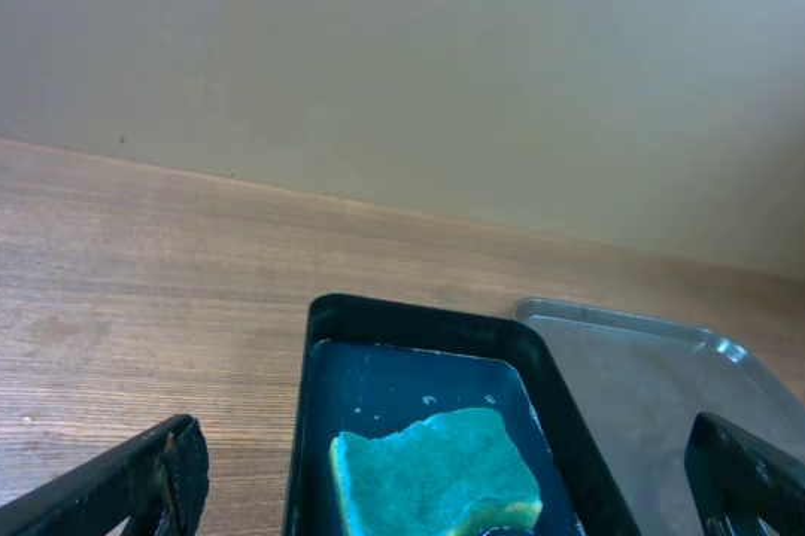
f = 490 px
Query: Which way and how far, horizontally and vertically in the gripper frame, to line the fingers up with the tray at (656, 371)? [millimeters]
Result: 207 millimeters to the right, then 228 millimeters down
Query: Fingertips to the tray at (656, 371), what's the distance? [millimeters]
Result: 439 millimeters
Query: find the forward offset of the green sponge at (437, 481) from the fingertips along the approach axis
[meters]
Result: 0.110 meters
